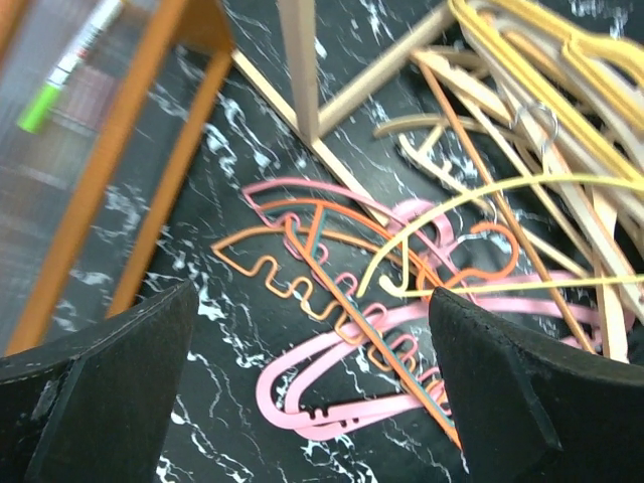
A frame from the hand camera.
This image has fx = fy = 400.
measured depth of the surface at x=86, y=209: 31 cm
distance from camera to the surface at x=556, y=155: 43 cm
range to the surface at x=587, y=322: 45 cm
depth reading for the surface at x=410, y=187: 48 cm
measured depth of the surface at x=376, y=71: 45 cm
the surface at x=343, y=298 distance to camera: 44 cm
the surface at x=407, y=401 distance to camera: 44 cm
